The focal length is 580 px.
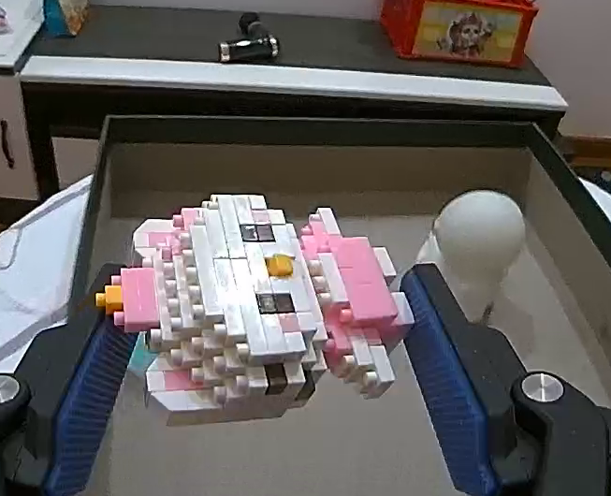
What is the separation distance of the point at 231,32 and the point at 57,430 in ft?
4.143

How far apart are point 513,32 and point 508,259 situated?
112.2 centimetres

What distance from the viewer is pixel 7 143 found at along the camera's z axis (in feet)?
3.604

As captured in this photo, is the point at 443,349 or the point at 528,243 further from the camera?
the point at 528,243

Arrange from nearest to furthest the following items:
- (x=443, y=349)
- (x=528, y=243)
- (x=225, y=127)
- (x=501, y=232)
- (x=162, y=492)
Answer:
(x=443, y=349), (x=162, y=492), (x=501, y=232), (x=225, y=127), (x=528, y=243)

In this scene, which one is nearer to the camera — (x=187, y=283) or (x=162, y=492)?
(x=187, y=283)

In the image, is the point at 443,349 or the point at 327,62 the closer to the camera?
the point at 443,349

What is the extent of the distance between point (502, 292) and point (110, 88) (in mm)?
925

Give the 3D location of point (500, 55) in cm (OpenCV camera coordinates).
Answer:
(46.8, -43.6, 125.7)

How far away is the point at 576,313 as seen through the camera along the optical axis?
322 millimetres

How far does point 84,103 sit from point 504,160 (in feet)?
3.070

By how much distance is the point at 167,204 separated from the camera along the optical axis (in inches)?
13.57

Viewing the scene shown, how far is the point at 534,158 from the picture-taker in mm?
366

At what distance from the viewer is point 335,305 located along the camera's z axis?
4.01 inches

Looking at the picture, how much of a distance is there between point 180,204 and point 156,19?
3.452 ft

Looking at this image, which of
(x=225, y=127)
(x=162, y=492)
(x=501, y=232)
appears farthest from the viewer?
(x=225, y=127)

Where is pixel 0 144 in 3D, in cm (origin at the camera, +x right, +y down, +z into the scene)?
(-65.1, -19.9, 109.7)

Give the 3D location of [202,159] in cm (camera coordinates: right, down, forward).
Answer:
(-6.2, -5.2, 34.0)

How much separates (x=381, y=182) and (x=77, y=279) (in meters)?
0.211

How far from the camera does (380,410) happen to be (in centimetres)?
26.8

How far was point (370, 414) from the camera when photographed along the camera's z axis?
0.871 ft

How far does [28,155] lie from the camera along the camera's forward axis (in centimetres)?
112.8

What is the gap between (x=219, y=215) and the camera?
0.356 feet
